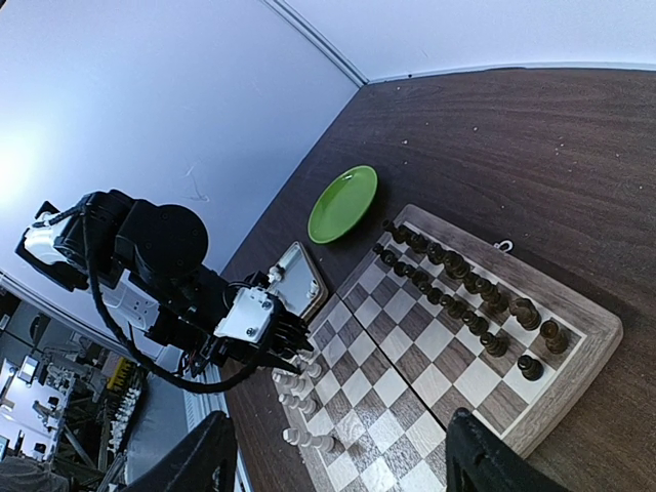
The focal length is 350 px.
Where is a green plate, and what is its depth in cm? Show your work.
Position in the image: (346, 199)
Edge pixels: (310, 237), (375, 172)
Span in the image = sqrt((375 - 310)**2 + (237 - 172)**2) = 92 px
True span ~ 15.0 cm
Depth = focal length * true span / span in the image = 350 * 15.0 / 92 = 57.1 cm
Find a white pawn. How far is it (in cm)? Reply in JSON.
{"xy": [305, 405], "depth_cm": 34.4}
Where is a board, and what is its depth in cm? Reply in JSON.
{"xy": [443, 364], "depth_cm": 27.0}
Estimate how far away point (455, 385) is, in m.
0.250
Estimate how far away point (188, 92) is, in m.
0.745
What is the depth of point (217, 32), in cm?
72.4
